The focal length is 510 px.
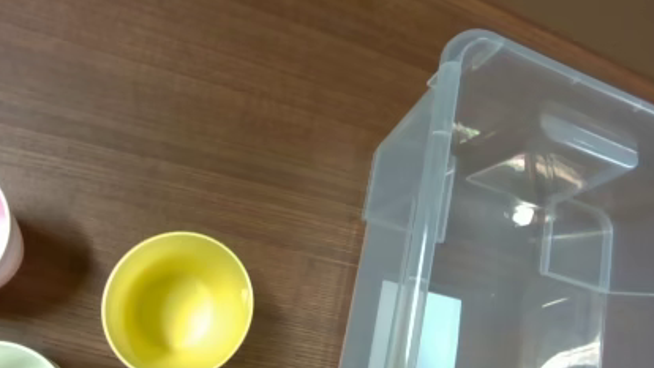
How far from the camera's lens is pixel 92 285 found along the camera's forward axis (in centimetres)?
32.4

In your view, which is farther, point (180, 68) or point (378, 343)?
point (180, 68)

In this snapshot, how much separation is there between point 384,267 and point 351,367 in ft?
0.258

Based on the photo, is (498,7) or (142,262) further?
(498,7)

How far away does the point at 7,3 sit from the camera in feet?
1.169

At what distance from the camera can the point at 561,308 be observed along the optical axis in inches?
17.03

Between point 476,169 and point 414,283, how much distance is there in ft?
0.646

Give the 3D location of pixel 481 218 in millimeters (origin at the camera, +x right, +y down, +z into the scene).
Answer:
(129, 30, 429)

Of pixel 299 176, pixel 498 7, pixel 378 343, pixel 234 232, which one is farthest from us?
pixel 498 7

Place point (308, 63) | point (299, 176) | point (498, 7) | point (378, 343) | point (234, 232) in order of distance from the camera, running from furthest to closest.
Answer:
point (498, 7) → point (308, 63) → point (299, 176) → point (234, 232) → point (378, 343)

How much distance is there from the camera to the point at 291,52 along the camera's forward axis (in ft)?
1.368

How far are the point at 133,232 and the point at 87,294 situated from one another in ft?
0.160

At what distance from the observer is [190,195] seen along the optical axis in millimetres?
360

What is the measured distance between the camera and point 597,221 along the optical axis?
1.526 feet

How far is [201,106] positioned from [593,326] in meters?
0.376

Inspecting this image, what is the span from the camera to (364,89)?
430 millimetres

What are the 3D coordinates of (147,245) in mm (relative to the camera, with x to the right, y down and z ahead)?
(-93, 32, 263)

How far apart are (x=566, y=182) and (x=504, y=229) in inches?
2.41

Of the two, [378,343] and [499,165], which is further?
[499,165]

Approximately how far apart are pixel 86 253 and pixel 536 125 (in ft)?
1.022

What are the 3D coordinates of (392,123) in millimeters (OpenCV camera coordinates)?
(54, -49, 429)

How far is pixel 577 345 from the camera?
1.408ft

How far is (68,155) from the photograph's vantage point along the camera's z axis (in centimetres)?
34.2
